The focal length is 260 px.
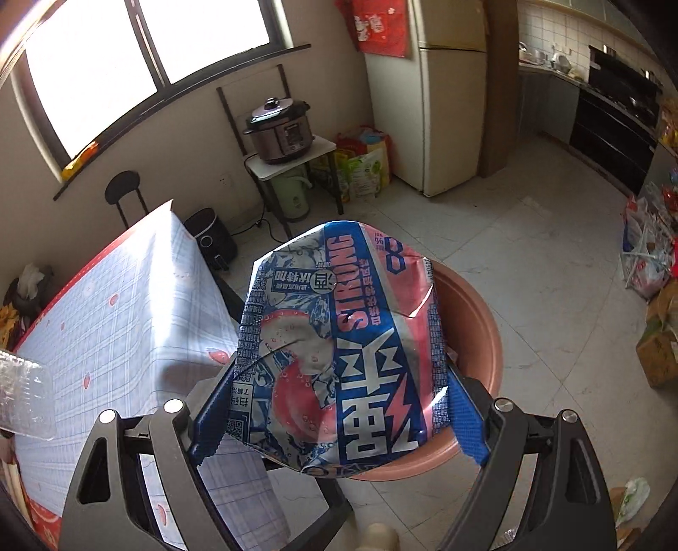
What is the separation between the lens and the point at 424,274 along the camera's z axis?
11.5cm

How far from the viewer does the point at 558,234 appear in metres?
1.094

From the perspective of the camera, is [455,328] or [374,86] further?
[374,86]

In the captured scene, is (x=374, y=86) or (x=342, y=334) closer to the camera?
(x=342, y=334)

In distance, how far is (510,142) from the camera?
1.324 metres

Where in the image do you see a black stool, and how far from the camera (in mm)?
[123, 190], 832 mm

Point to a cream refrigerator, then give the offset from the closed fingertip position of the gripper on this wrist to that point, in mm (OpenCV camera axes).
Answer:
(449, 93), offset (525, -918, 775)

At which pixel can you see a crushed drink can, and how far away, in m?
(339, 352), 0.098 m

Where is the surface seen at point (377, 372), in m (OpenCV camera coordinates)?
(0.015, 0.034, 0.094)

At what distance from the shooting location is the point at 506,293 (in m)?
0.979

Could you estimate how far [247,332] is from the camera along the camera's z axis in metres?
0.103

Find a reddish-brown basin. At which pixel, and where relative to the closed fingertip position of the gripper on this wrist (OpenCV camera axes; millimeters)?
(479, 339), offset (159, 29, 129)

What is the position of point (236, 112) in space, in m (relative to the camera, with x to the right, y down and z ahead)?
(-0.522, -0.875, 1.064)

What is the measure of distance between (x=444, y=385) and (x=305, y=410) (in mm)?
54

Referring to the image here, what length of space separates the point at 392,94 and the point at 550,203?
122.1 cm

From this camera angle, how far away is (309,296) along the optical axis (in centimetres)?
11.1

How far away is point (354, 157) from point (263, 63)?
2.416 ft

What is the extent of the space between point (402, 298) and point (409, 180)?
1.505 meters

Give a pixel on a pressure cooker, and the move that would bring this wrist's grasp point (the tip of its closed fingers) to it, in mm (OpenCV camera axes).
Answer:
(280, 132), offset (-236, -650, 797)

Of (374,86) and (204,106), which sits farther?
(374,86)

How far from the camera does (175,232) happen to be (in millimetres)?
411

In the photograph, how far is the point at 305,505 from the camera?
64.5 centimetres
